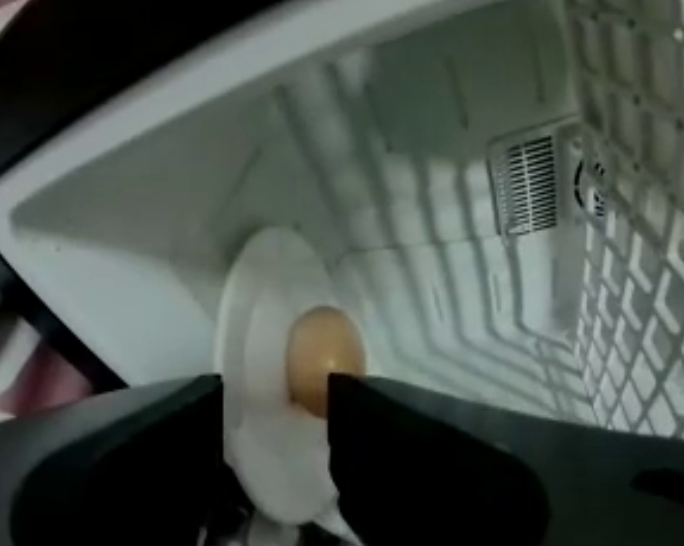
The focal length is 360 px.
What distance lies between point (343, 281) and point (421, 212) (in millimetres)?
93

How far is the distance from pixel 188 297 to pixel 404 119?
0.634 ft

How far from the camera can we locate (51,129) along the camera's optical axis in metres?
0.046

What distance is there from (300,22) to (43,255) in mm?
90

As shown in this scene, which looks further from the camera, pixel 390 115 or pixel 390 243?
pixel 390 243

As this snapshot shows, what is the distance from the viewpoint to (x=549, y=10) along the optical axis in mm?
183

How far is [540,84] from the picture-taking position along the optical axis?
0.719 feet

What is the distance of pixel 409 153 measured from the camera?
26.0cm

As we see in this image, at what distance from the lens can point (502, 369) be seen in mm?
370

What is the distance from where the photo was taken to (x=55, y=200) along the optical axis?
3.00 inches

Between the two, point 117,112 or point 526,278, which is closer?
point 117,112

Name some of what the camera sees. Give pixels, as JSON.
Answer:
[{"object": "brown egg", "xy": [321, 350]}, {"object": "white plate", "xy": [262, 400]}]

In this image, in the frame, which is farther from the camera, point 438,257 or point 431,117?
point 438,257

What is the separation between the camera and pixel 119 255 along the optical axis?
101 mm

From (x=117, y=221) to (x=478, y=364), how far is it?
1.232ft

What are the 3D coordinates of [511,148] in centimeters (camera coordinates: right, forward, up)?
(13.1, 25.4, 9.0)

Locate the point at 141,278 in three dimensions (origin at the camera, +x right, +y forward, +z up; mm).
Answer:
(-67, 110, -4)

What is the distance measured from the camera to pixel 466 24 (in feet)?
0.632
